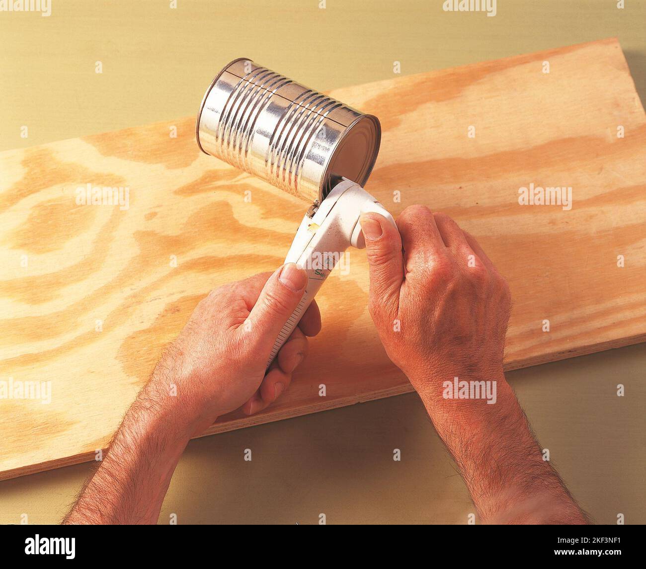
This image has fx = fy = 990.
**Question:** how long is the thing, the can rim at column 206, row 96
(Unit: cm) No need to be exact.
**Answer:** 7

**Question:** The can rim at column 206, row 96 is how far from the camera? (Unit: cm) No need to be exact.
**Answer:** 78

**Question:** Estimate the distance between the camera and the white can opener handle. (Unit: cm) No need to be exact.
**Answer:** 75

